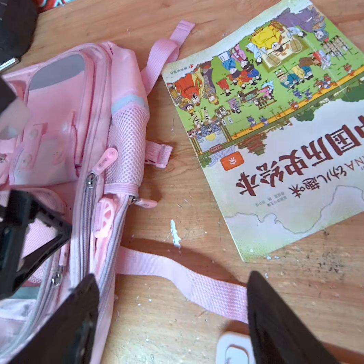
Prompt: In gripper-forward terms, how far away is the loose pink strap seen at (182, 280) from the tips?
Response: Around 8 cm forward.

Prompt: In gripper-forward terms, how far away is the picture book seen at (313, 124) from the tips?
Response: Around 15 cm forward.

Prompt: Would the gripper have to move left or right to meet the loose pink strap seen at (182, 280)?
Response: Easy: right.

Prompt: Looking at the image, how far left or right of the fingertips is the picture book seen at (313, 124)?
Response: Maybe 14 cm right.

